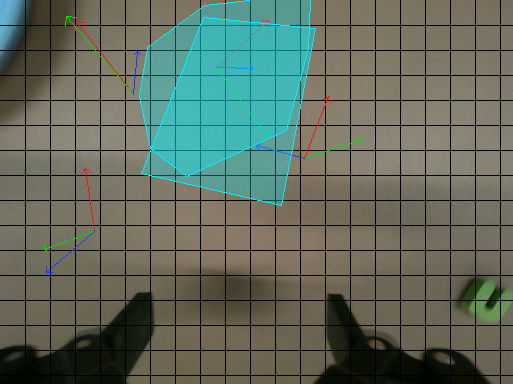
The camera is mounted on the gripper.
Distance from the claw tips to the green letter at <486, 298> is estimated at 6.3 in.
